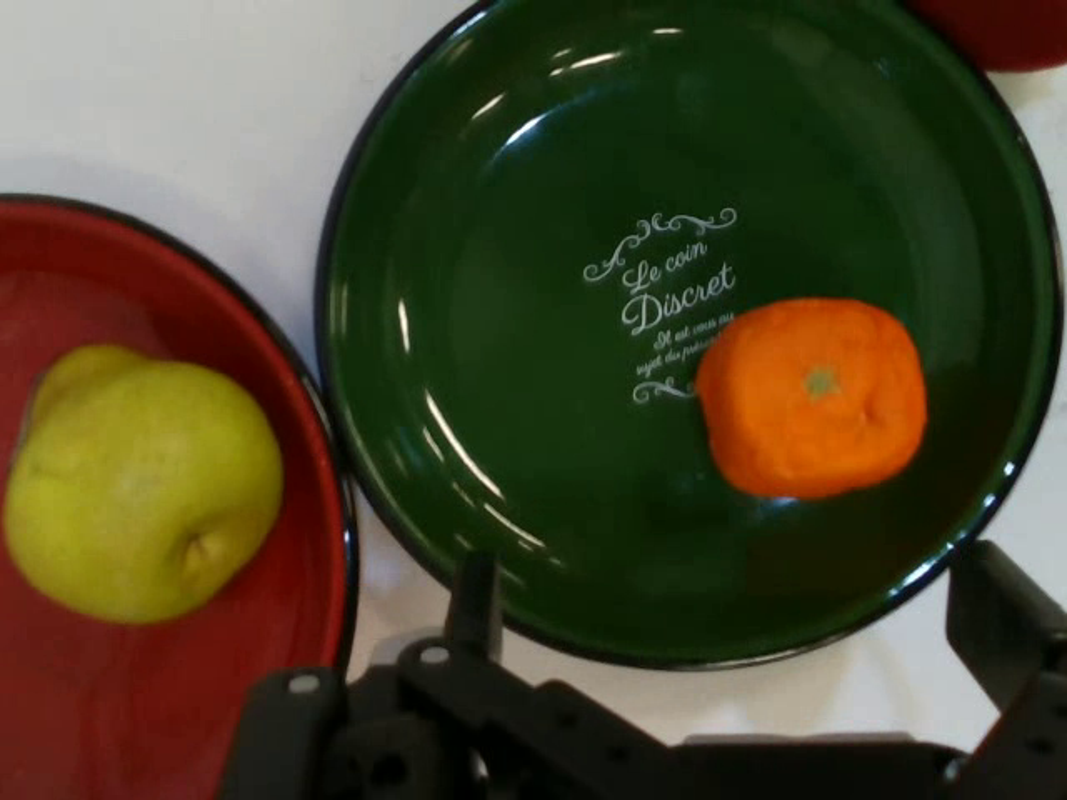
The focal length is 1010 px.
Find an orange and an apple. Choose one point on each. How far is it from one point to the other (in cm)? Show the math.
Orange: pixel (812, 397), depth ≈ 28.3 cm
Apple: pixel (140, 480), depth ≈ 28.3 cm
Offset across the image ≈ 18.9 cm
Depth offset = 28.3 - 28.3 = 0.0 cm
Straight-line distance = √(offset across the image² + depth offset²) = √(18.9² + 0.0²) = 18.9 cm
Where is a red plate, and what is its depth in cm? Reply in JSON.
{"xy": [100, 734], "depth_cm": 34.1}
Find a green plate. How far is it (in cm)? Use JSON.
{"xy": [500, 334], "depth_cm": 34.3}
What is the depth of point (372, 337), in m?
0.33
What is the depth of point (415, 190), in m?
0.34
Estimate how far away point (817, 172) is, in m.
0.34
